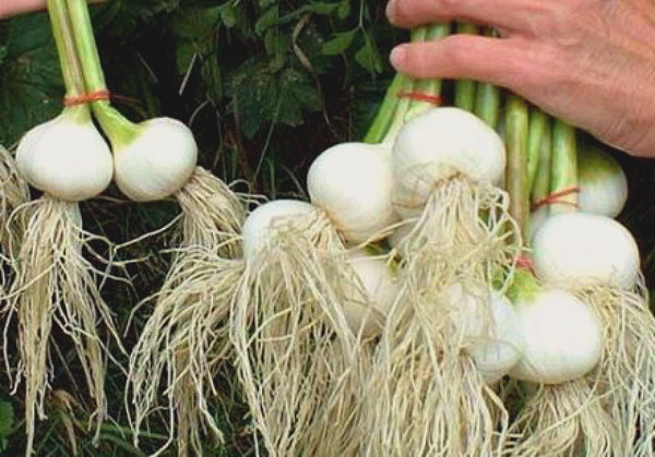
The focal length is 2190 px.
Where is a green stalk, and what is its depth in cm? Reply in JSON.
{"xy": [517, 159], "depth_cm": 117.3}
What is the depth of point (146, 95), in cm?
146.7
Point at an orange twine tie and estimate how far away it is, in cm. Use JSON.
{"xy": [556, 199], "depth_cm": 118.6}
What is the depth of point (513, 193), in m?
1.168
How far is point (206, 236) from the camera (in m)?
1.259
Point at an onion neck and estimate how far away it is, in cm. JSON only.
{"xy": [563, 169], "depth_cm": 119.0}
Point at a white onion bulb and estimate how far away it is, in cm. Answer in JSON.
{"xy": [442, 155], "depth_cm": 112.6}
